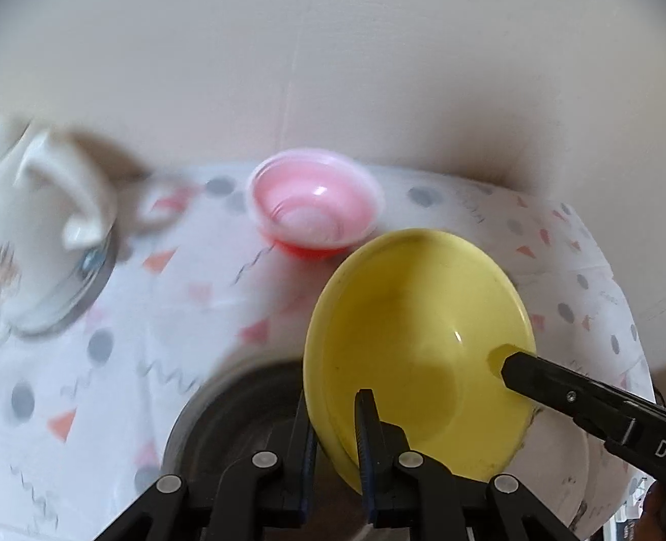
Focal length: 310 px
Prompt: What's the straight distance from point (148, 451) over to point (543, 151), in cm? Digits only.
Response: 65

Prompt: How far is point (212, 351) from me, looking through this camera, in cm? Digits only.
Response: 21

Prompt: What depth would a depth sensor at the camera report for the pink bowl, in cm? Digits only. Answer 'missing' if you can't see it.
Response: 31

